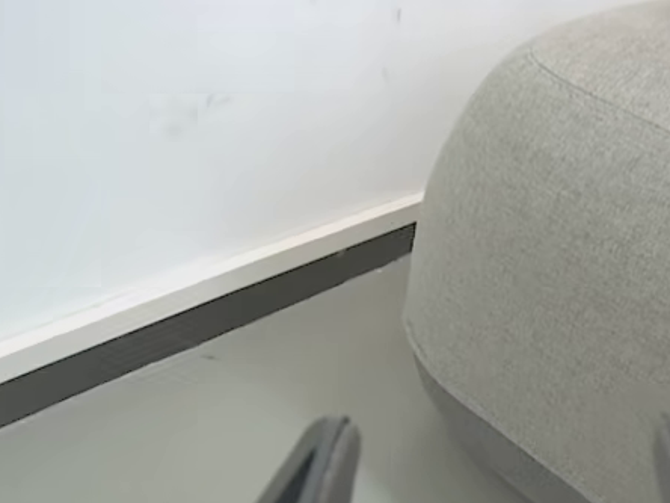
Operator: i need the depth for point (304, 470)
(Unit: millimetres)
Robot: Point (304, 470) has a depth from the camera of 93 mm.
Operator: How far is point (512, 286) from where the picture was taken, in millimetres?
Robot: The camera sees point (512, 286) at a depth of 428 mm.
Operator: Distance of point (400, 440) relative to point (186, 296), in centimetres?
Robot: The distance separating point (186, 296) and point (400, 440) is roughly 21.4 cm.
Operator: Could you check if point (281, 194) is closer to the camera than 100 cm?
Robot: Yep.
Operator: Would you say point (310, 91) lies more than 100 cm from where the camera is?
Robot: Nope.
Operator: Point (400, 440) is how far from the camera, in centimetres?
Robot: Point (400, 440) appears at a camera distance of 60.6 cm.
